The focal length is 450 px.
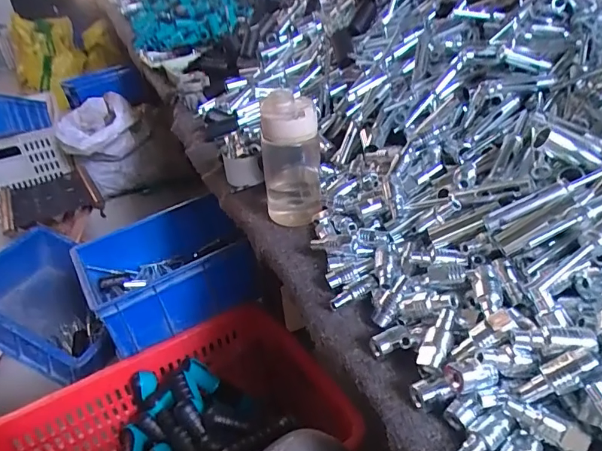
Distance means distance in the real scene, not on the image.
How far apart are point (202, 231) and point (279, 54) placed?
1.527 ft

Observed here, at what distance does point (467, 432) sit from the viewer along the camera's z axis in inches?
12.52

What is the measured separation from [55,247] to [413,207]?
1253mm

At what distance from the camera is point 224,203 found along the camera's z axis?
0.71 m

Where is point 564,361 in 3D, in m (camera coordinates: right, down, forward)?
(0.175, 0.091, 0.302)

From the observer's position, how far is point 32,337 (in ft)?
3.65

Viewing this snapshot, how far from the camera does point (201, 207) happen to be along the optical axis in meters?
1.11

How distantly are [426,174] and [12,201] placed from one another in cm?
145.0

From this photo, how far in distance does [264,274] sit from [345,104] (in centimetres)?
38.3

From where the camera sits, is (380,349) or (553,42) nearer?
(380,349)

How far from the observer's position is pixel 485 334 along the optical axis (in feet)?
1.11

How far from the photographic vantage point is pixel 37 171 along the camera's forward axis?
2.06m

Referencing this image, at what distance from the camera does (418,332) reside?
379 millimetres

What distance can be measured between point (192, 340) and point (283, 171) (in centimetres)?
42.2

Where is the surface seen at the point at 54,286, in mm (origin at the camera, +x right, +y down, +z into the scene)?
(-764, 189, 1409)

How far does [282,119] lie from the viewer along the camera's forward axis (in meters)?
0.51

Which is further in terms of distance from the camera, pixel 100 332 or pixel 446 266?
pixel 100 332

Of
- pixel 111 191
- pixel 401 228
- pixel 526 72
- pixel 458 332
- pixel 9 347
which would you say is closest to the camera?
pixel 458 332

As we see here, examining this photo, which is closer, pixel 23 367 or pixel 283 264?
pixel 283 264

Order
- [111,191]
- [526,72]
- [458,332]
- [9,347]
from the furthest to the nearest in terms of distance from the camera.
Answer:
[111,191], [9,347], [526,72], [458,332]

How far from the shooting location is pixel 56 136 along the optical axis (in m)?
2.00

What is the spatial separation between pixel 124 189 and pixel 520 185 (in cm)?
192.8

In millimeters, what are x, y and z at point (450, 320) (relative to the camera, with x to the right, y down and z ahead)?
(121, 77, 367)
